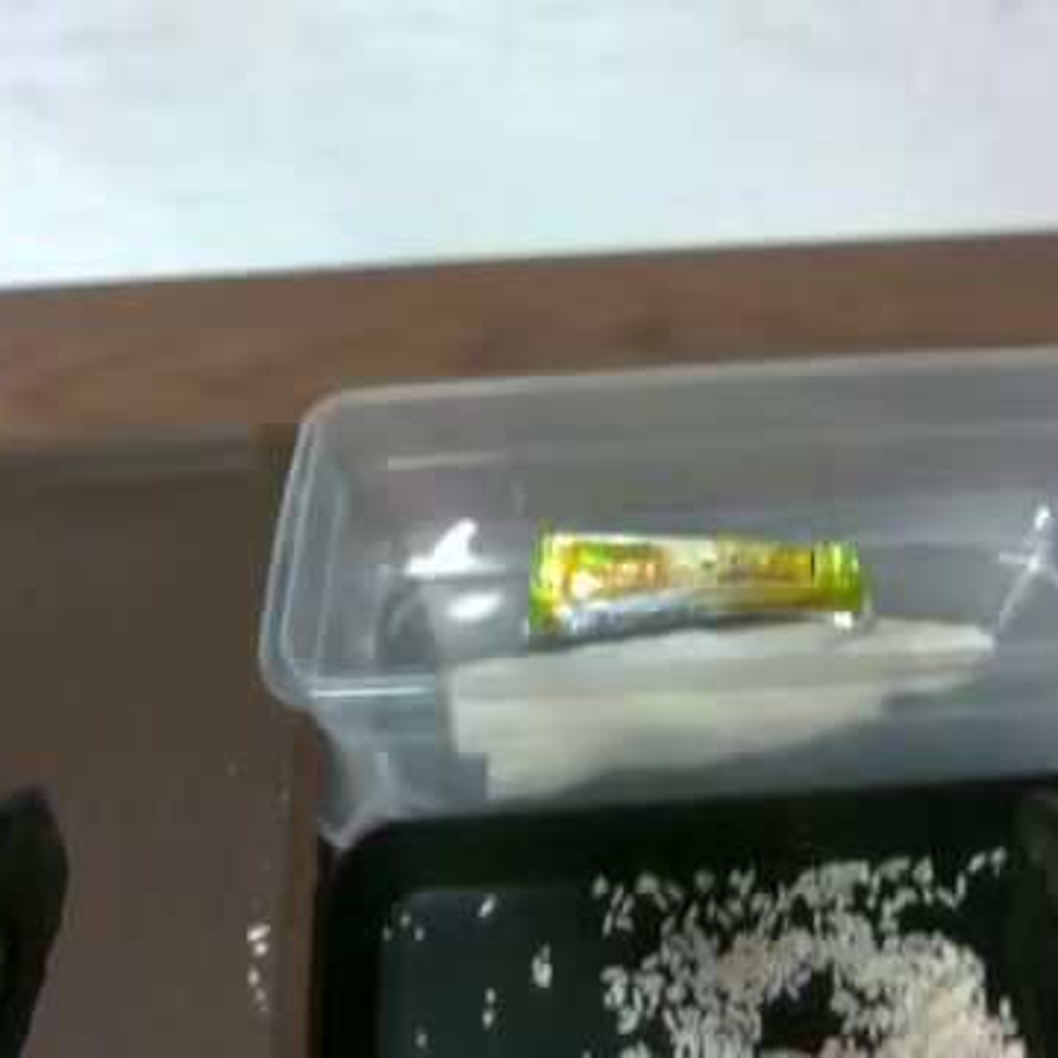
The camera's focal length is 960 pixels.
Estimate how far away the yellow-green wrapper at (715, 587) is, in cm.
38.2
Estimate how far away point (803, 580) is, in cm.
37.9
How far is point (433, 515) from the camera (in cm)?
39.3
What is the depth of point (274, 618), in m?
0.279
